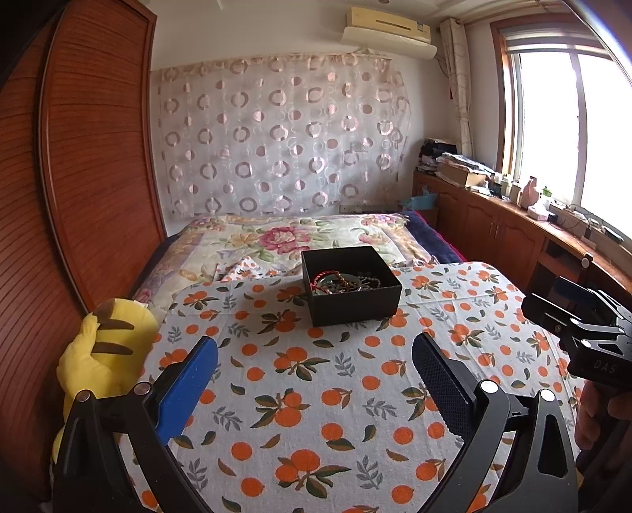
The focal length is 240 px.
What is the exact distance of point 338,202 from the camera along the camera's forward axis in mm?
2210

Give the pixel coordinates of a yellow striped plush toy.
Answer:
[100,355]

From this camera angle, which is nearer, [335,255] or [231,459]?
[231,459]

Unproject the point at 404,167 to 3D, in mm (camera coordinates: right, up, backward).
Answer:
(858, 978, -2098)

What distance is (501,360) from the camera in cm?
25.3

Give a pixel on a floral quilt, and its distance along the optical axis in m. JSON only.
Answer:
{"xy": [276, 241], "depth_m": 1.208}

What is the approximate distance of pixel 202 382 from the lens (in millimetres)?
89

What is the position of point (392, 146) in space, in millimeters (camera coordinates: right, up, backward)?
(702, 1125, -1962)

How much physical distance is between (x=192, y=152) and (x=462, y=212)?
226.5 centimetres

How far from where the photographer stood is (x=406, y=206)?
6.318 feet

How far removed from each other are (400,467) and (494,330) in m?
0.265

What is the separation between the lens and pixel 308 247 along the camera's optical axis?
3.783 ft

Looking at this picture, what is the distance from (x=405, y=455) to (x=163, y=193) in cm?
242.9

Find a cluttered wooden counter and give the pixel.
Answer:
(533, 221)

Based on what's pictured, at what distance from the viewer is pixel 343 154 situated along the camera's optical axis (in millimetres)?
1984

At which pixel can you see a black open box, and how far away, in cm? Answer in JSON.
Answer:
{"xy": [352, 304], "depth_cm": 32.1}

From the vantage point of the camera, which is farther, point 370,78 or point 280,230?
point 370,78

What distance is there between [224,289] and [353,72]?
2.156 metres

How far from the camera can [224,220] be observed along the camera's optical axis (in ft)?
4.493

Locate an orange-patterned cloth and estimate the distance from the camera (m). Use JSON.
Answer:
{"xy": [316, 395], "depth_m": 0.242}

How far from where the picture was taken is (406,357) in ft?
0.924

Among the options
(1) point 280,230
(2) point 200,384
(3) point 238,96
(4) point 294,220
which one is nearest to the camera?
(2) point 200,384
